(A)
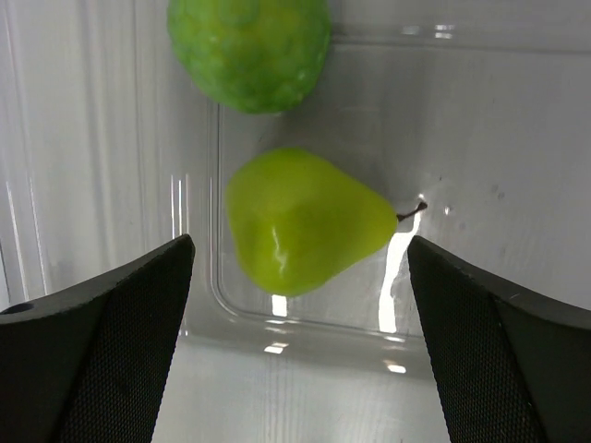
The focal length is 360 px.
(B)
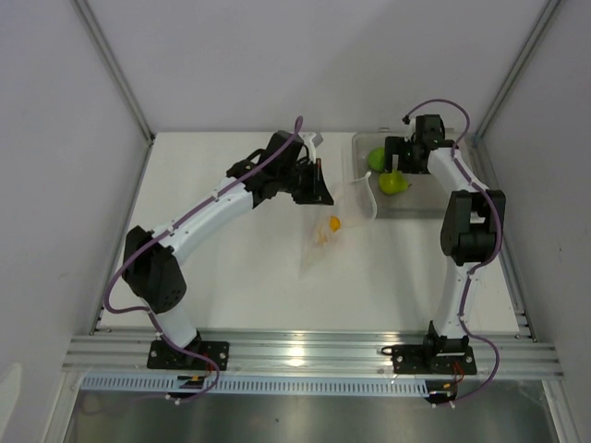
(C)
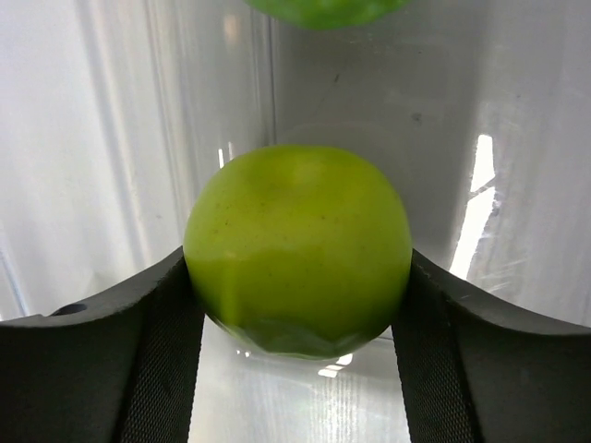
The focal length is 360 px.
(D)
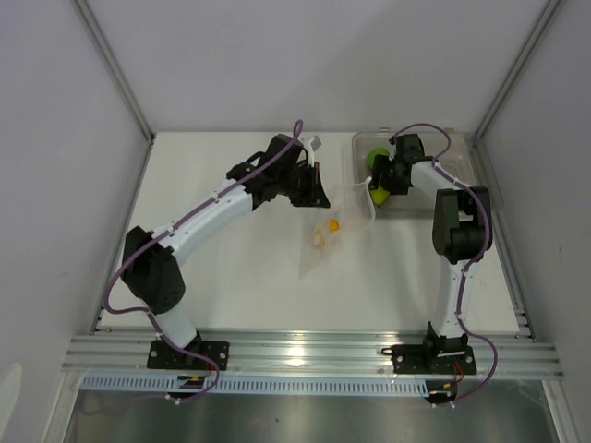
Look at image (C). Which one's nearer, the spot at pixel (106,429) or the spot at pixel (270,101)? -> Pretty sure it's the spot at pixel (106,429).
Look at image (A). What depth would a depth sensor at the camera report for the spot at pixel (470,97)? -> Maybe 0.209 m.
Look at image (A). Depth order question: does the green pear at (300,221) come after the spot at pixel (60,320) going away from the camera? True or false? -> true
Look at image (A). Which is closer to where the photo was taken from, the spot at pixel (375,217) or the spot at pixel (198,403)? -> The spot at pixel (375,217), by the look of it.
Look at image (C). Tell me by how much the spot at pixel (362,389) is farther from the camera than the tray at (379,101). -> Roughly 0.055 m farther from the camera.
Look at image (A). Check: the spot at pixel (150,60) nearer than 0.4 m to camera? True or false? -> true
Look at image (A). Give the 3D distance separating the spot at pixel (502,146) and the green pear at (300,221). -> I get 0.135 m.
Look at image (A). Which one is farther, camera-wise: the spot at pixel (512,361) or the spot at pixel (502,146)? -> My answer is the spot at pixel (502,146).
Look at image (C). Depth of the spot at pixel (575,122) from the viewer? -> That's 0.131 m.
